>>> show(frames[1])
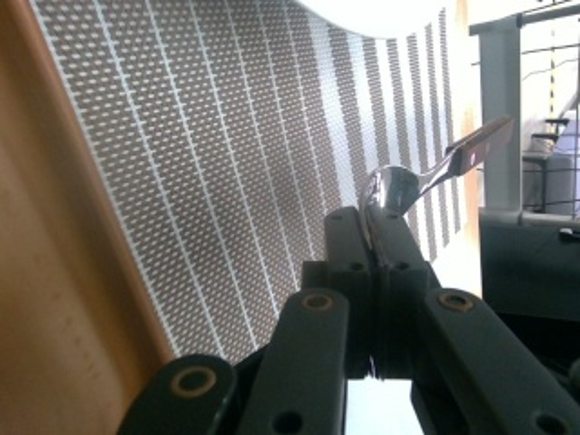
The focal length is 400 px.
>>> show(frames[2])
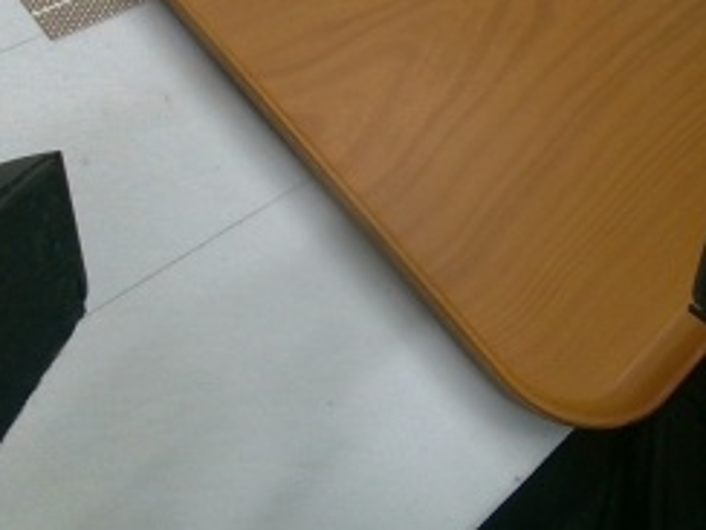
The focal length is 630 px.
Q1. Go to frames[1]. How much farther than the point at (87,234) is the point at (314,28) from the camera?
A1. about 56 mm

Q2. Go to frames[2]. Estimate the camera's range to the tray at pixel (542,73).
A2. about 230 mm

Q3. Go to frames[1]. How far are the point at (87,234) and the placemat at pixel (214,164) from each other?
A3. about 41 mm

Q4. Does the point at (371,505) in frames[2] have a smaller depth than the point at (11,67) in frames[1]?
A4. nope

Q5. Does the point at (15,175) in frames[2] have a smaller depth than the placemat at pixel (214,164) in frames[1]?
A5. yep

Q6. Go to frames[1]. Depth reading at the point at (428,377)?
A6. about 71 mm

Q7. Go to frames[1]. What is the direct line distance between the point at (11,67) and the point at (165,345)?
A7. about 74 mm

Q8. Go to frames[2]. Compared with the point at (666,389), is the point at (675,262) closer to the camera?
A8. nope

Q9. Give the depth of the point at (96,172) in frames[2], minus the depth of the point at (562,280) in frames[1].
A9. -1918 mm

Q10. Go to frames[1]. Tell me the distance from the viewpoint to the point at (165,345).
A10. about 112 mm

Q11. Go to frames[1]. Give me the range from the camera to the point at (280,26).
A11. about 133 mm

